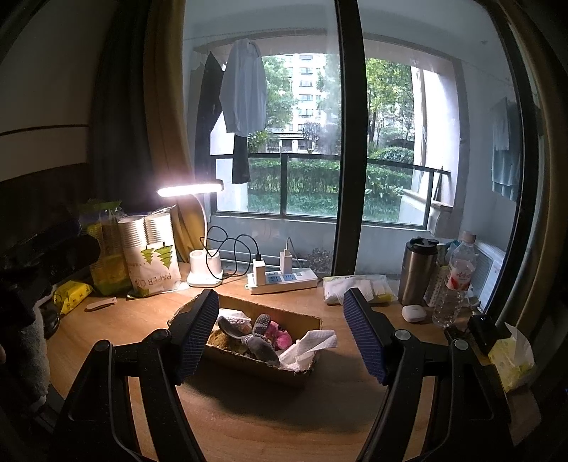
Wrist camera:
**Question:** Depth ordering question: the surface at (220,371) in front of the steel flask @ (417,269) relative to the camera? (Y/N)
**Answer:** Y

**Question:** Camera-to-wooden desk @ (266,419) range (inches)?
**Answer:** About 9.2 inches

**Question:** The crumpled white tissue @ (306,347) or the bottle @ (455,280), farther from camera?
**Answer:** The bottle

